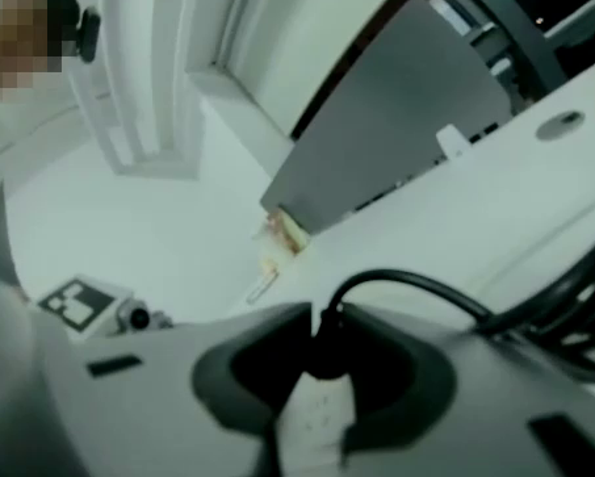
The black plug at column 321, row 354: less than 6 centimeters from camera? no
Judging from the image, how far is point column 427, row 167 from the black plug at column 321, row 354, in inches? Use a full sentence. The distance separating point column 427, row 167 and the black plug at column 321, row 354 is roughly 15.0 inches.
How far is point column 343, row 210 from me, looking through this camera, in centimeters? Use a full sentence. Point column 343, row 210 sits 54.5 centimeters from the camera.
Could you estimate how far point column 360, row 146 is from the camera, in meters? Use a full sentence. The depth of point column 360, row 146 is 0.378 meters.
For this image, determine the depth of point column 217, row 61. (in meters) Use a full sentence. The camera is separated from point column 217, row 61 by 0.784 meters.
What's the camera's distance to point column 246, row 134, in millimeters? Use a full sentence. Seen from the camera, point column 246, row 134 lies at a depth of 819 millimeters.
